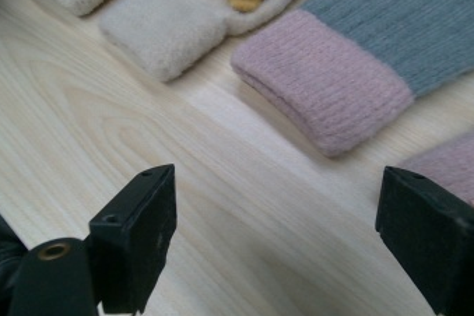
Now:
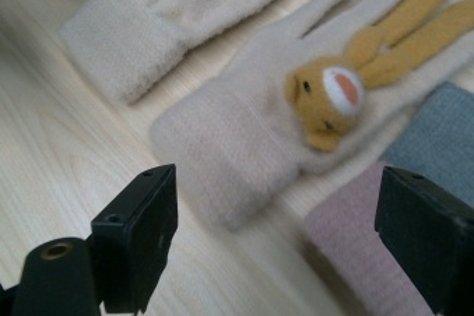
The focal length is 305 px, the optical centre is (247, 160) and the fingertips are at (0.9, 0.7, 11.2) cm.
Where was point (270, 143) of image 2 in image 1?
[200, 10]
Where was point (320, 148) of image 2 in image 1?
[243, 10]
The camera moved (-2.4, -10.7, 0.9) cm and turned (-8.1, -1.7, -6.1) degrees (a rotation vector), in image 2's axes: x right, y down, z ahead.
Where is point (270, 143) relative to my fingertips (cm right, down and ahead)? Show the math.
Match in image 1: (200, 10)
Lens distortion: small
Corrected for the turn = (200, 10) rotated by (8.1, 1.7, 6.1) degrees = (225, -51)
Disparity in y = -51 − 143 = -194 px
Pixels from centre = -51 − 160 = -211 px
Depth = (focal length × move down − pixels from centre × move ahead) ÷ disparity = (305 × (-10.7) − (-211) × 0.9) ÷ (-194) = (-3263.5 − (-189.9)) ÷ (-194) = -3073.6 ÷ (-194) = 15.8 cm
Right of the camera = (x − centre x) × depth ÷ focal length = (270 − 247) × 15.8 ÷ 305 = 1.2 cm
Down from the camera = (y − centre y) × depth ÷ focal length = (143 − 160) × 15.8 ÷ 305 = -0.9 cm
Offset = (right, down, depth) − fingertips = (1.2, -0.9, 15.8) − (0.9, 0.7, 11.2) = (0.3, -1.6, 4.6) cm
Would the fingertips close on that exact spot? no
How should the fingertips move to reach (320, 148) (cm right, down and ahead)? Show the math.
Match in image 1: (243, 10)
Lens distortion: small
Corrected for the turn = (243, 10) rotated by (8.1, 1.7, 6.1) degrees = (272, -47)
Disparity in y = -47 − 148 = -195 px
Pixels from centre = -47 − 160 = -207 px
Depth = (focal length × move down − pixels from centre × move ahead) ÷ disparity = (305 × (-10.7) − (-207) × 0.9) ÷ (-195) = (-3263.5 − (-186.3)) ÷ (-195) = -3077.2 ÷ (-195) = 15.8 cm
Right of the camera = (x − centre x) × depth ÷ focal length = (320 − 247) × 15.8 ÷ 305 = 3.8 cm
Down from the camera = (y − centre y) × depth ÷ focal length = (148 − 160) × 15.8 ÷ 305 = -0.6 cm
Offset = (right, down, depth) − fingertips = (3.8, -0.6, 15.8) − (0.9, 0.7, 11.2) = (2.9, -1.3, 4.6) cm
Would the fingertips close on that exact spot? no
